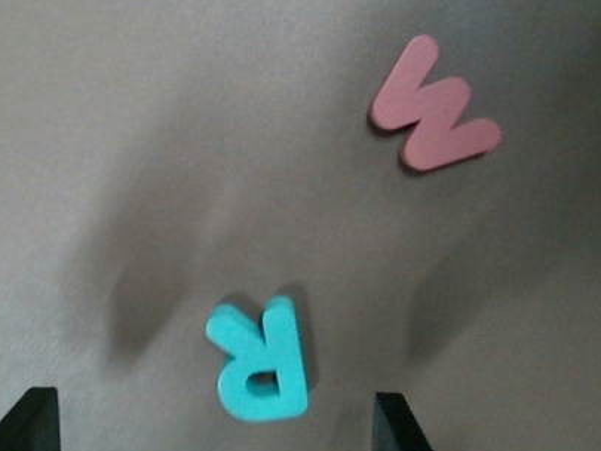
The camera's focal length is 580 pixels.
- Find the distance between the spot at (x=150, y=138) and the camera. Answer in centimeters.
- 15.7 cm
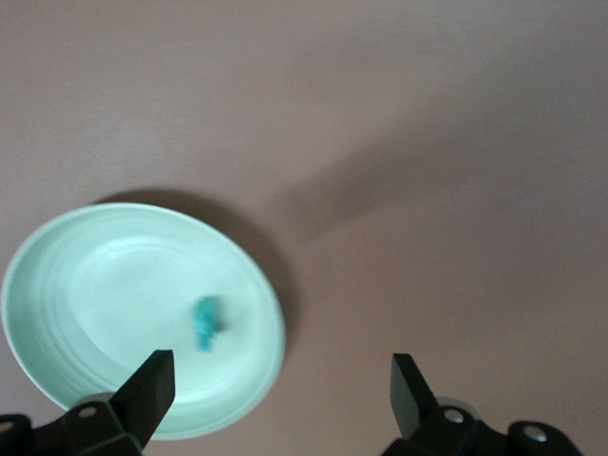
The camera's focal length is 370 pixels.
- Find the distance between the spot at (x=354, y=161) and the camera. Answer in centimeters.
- 25.5 cm
